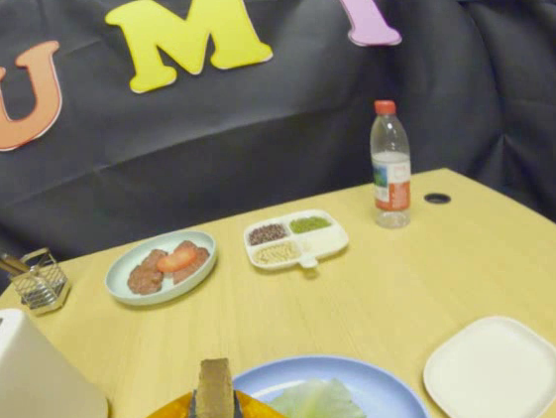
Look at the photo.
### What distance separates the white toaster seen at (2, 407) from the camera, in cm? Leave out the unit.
10.1

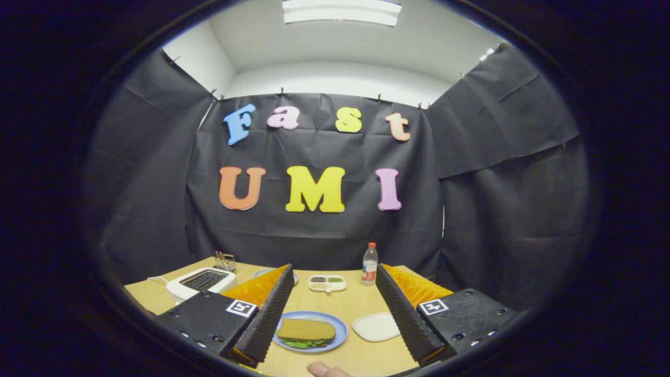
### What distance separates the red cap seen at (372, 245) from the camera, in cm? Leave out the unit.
64.5

